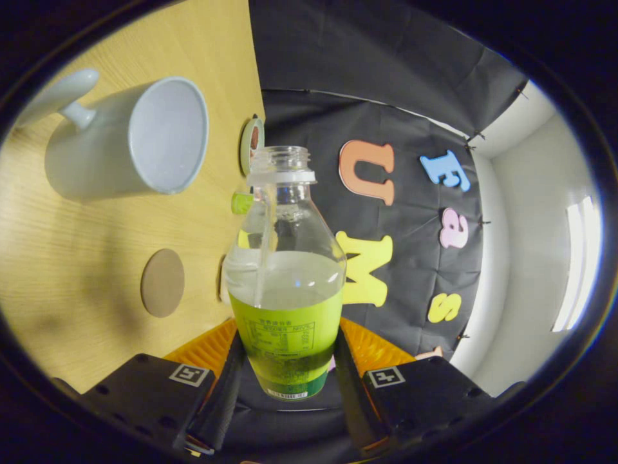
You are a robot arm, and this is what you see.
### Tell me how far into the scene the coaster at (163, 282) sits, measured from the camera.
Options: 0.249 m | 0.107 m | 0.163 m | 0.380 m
0.249 m

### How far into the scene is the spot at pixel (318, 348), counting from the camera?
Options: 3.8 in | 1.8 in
3.8 in

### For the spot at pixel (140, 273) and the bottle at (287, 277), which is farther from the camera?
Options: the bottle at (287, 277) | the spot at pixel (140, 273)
the spot at pixel (140, 273)

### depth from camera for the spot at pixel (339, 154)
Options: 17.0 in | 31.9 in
31.9 in

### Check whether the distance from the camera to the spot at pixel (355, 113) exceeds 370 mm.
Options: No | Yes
Yes

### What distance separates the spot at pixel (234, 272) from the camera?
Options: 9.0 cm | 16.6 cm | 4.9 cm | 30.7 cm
9.0 cm

